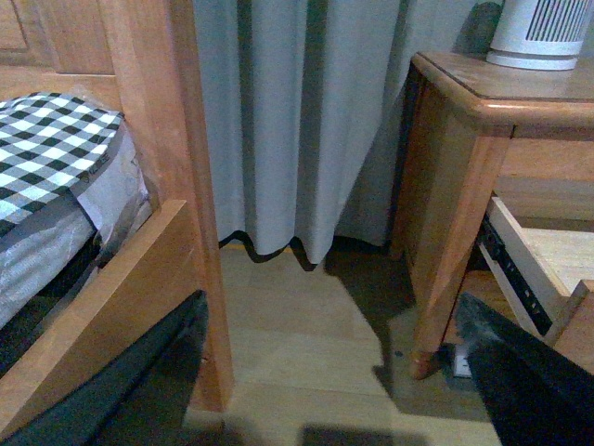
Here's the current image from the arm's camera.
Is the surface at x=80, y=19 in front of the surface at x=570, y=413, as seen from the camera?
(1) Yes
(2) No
2
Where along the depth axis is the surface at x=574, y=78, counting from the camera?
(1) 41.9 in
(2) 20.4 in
2
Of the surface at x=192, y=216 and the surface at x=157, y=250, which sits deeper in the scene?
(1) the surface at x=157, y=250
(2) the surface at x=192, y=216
2
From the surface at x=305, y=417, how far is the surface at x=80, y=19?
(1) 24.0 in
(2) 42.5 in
1
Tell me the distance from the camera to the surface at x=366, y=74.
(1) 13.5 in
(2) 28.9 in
2
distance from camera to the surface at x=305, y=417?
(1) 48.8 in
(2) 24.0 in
2
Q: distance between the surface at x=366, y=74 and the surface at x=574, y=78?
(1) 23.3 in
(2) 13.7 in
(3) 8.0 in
2
